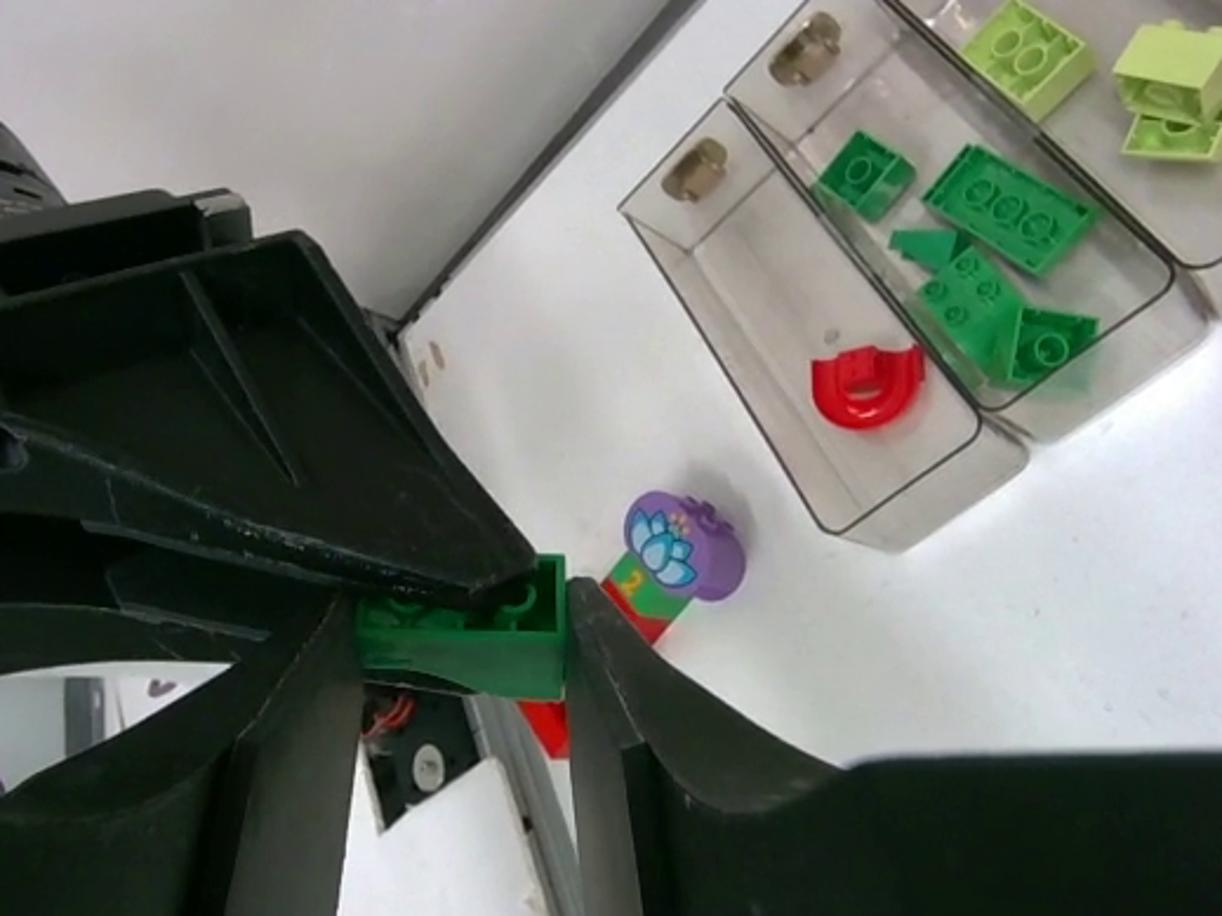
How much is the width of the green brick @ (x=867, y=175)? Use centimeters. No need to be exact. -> 4 centimeters
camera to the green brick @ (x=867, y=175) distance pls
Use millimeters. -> 450 millimeters
